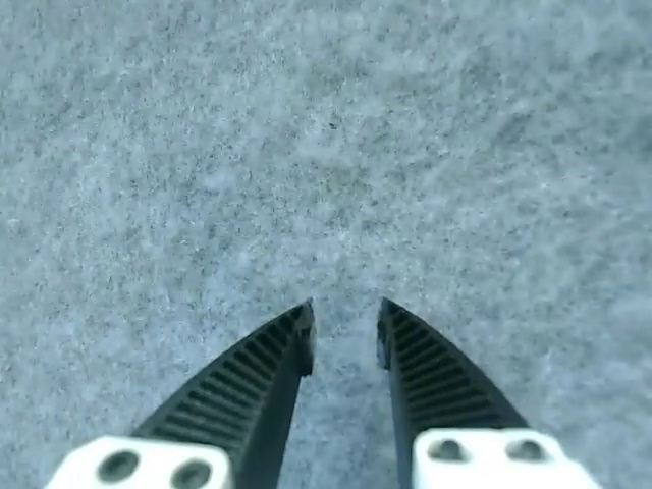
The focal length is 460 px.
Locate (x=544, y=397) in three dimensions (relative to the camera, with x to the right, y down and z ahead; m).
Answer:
(0.052, 0.037, 0.111)

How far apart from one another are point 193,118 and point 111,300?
6.9 cm

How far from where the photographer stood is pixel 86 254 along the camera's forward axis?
0.534ft

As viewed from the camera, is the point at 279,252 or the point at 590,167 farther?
the point at 279,252

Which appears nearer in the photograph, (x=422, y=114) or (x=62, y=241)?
(x=422, y=114)

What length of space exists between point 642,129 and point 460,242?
0.046m

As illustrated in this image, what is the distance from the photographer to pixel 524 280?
0.111 m

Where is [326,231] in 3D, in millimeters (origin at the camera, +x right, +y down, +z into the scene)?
(0, -3, 129)

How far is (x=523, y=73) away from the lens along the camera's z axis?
0.109 m

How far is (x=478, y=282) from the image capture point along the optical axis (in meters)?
0.115

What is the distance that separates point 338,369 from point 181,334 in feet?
0.178

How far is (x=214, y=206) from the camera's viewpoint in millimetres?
142

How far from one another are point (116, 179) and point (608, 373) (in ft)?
0.502

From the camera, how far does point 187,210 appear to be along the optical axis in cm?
14.6

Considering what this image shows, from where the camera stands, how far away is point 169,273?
15.0 cm

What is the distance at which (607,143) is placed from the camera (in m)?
0.103

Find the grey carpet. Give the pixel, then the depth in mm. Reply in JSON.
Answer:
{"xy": [306, 153], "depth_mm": 130}

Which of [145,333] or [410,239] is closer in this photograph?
[410,239]
